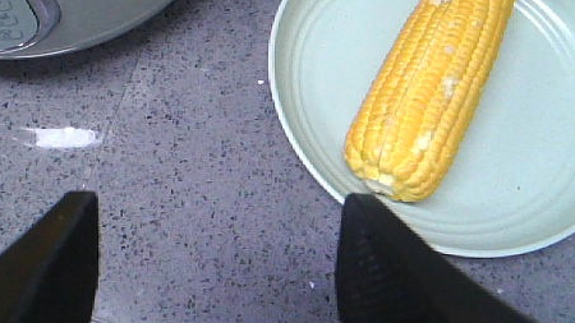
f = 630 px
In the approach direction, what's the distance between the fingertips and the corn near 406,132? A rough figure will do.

7in

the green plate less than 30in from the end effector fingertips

Yes

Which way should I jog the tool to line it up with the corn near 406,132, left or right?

Right

